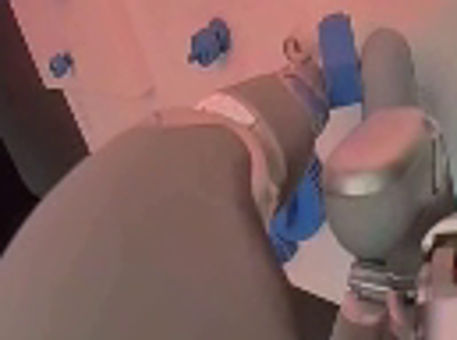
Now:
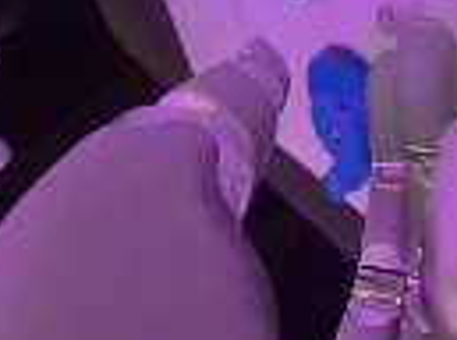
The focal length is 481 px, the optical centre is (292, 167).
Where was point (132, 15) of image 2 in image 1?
[46, 159]
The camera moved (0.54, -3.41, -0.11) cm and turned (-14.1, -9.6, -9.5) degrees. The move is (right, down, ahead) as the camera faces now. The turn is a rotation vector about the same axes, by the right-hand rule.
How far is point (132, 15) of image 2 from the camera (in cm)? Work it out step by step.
Match in image 1: (46, 159)
Lens distortion: too large to triangulate
Depth by eye ≈ 51.9 cm
